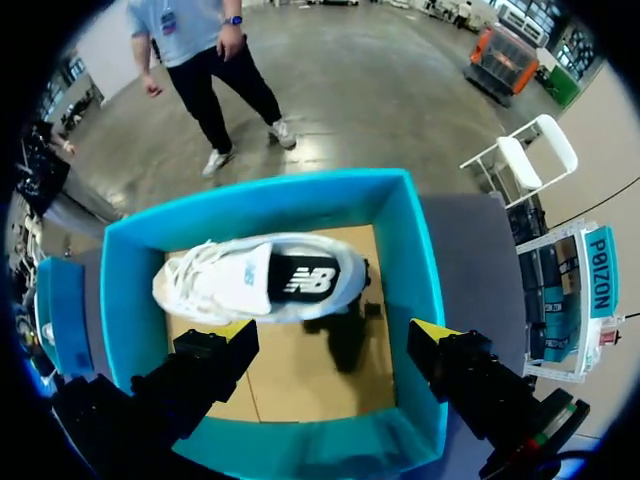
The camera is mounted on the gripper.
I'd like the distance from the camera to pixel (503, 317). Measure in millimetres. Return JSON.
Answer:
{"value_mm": 285}
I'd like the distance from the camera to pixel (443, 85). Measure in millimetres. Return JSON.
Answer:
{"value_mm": 1674}
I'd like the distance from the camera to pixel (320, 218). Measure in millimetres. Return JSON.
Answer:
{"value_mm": 263}
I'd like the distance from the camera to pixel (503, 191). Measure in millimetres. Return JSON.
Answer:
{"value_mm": 1305}
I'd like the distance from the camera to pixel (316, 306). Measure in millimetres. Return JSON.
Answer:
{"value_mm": 194}
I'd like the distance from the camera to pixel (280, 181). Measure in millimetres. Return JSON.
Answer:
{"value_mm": 171}
